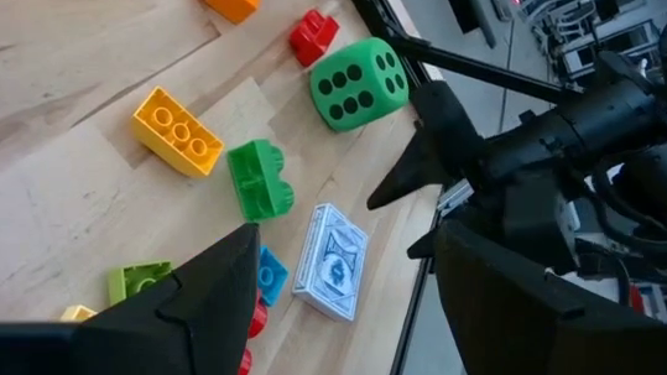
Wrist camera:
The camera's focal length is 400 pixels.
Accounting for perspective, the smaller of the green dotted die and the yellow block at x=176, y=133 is the yellow block.
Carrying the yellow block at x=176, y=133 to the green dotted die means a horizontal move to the right in the frame.
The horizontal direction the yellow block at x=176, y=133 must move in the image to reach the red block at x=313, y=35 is right.
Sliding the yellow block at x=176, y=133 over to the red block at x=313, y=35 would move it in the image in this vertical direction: up.
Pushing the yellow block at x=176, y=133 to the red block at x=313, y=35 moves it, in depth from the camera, farther
